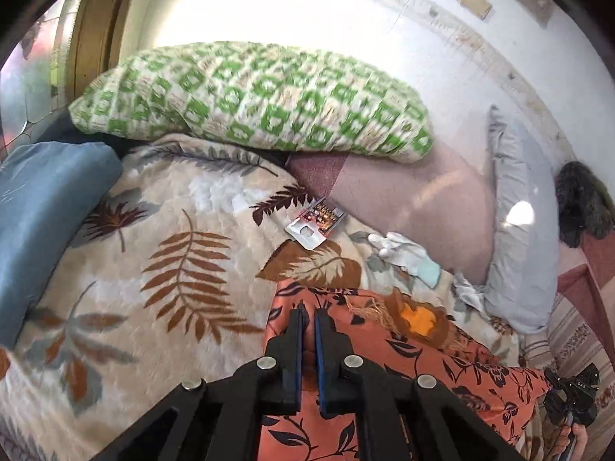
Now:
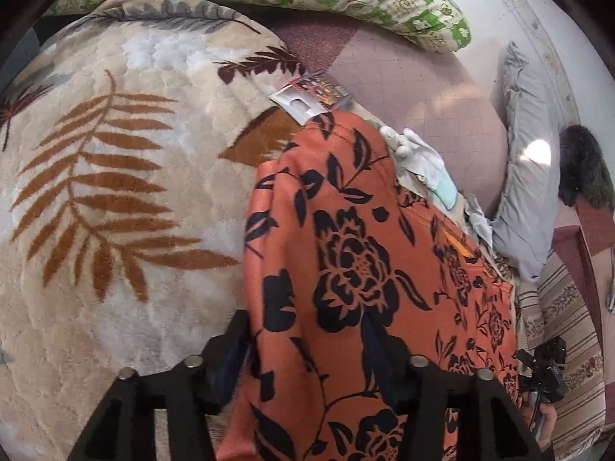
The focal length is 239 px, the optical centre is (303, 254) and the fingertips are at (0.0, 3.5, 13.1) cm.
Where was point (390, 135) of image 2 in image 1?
[375, 240]
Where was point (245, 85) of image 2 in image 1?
[269, 225]
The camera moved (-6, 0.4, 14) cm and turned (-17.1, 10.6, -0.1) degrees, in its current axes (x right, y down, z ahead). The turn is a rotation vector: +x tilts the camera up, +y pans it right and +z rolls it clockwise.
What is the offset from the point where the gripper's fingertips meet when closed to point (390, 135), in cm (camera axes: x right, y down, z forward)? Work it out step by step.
In image 1: (375, 240)
Lens distortion: too large to triangulate
Depth ~ 26.9 cm
Right of the camera ~ 11.3 cm
Down from the camera ~ -15.6 cm
From the fingertips = (right, down, depth) - fingertips = (11.3, -15.6, 26.9) - (0.0, 3.5, 13.1) = (11.3, -19.1, 13.8) cm
Between the fingers? no
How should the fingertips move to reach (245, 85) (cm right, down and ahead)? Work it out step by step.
In image 1: (269, 225)
Lens distortion: too large to triangulate
Depth ~ 16.9 cm
Right of the camera ~ -5.2 cm
Down from the camera ~ -15.1 cm
From the fingertips = (right, down, depth) - fingertips = (-5.2, -15.1, 16.9) - (0.0, 3.5, 13.1) = (-5.2, -18.6, 3.8) cm
Between the fingers? no
